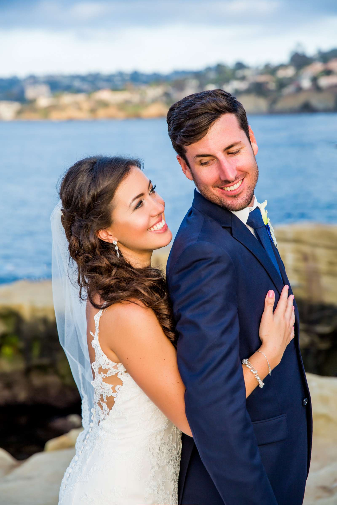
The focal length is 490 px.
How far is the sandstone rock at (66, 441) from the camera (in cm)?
439.1
